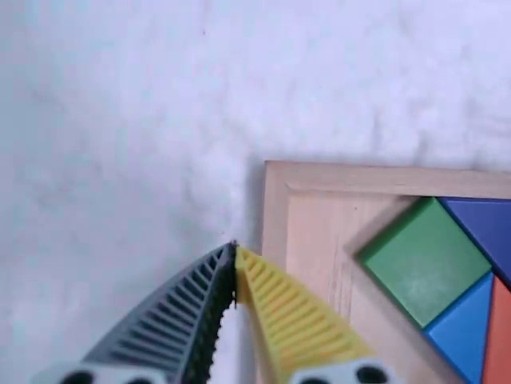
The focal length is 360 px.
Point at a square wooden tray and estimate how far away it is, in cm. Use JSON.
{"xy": [276, 208], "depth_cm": 11.8}
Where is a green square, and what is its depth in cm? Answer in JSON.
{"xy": [418, 261], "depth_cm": 11.9}
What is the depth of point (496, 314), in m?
0.121
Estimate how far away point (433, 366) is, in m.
0.131
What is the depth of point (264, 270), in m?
0.113
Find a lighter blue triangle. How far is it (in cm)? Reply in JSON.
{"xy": [463, 320], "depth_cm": 12.0}
